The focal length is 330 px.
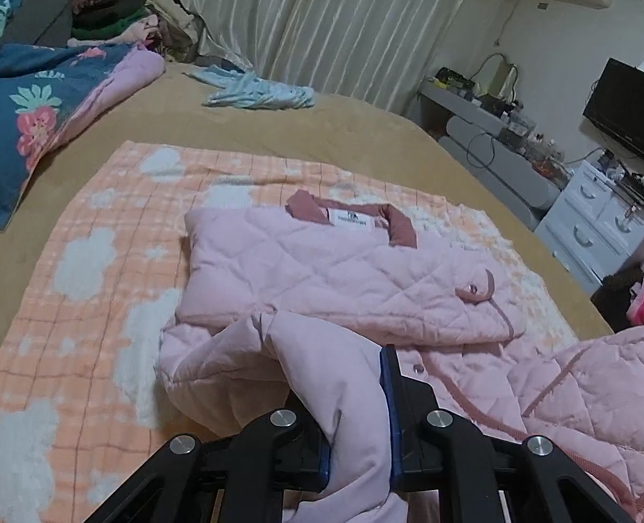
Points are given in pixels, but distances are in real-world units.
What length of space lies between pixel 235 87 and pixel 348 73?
1.74 metres

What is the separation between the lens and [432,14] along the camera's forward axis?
2.07 metres

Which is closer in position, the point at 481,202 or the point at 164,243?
the point at 164,243

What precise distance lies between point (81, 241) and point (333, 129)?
86.3 cm

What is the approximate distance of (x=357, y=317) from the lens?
323mm

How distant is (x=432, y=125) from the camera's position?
8.567 ft

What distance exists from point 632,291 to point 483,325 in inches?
46.86

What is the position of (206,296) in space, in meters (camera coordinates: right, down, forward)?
(-0.114, 0.033, 0.306)

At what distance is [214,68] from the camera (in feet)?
4.04

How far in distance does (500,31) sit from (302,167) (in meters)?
2.86

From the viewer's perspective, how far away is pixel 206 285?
1.031 feet

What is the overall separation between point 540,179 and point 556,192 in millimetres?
115

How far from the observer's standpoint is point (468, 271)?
1.537 feet

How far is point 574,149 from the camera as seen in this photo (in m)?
1.53

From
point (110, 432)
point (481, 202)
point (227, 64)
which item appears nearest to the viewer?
point (110, 432)

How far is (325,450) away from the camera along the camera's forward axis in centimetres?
7.3

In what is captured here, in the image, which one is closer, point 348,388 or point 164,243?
point 348,388

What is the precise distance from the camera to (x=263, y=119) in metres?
0.93

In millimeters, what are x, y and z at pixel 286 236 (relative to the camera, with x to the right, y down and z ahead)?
(-42, -31, 394)

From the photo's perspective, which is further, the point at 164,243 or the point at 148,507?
the point at 164,243

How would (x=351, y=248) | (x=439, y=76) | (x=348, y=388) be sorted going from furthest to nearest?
1. (x=439, y=76)
2. (x=351, y=248)
3. (x=348, y=388)

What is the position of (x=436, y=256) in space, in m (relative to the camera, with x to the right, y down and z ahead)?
(0.169, -0.009, 0.465)

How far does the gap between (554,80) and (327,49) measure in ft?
5.74
